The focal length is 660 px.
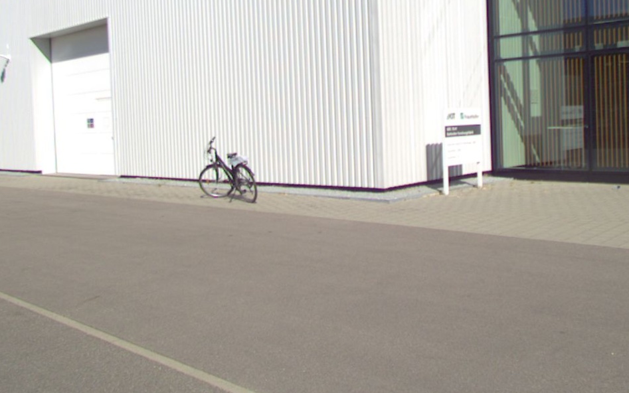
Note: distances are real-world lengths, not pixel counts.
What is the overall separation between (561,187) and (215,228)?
6620mm

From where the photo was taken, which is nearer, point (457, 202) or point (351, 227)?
point (351, 227)

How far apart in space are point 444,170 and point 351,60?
2911 mm

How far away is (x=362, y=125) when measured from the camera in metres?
11.9

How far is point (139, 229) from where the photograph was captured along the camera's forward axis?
32.7 ft

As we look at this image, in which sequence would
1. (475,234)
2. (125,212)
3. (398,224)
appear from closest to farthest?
(475,234)
(398,224)
(125,212)

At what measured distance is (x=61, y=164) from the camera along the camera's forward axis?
858 inches

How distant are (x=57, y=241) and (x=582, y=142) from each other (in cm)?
975

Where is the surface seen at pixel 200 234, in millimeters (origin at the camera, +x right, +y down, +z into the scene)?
(-1536, 494, 9055)

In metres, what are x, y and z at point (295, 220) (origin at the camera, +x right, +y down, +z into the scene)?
(-0.28, 0.33, 9.84)

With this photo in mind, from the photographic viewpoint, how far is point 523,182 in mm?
13497

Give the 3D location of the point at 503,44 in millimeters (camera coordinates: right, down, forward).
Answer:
(4201, -3267, 14395)

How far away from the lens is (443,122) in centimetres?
1304

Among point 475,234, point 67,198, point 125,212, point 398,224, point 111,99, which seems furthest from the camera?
point 111,99

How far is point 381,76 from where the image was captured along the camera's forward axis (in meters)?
11.5

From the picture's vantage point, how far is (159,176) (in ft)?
54.6

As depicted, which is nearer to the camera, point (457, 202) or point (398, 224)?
point (398, 224)

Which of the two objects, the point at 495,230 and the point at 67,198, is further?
the point at 67,198

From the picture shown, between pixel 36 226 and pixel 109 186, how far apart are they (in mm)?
6051

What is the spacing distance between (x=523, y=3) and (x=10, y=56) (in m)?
16.8

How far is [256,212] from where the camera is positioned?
1092 cm

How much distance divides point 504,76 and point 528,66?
56.1 inches

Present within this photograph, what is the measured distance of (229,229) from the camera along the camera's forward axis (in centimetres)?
942
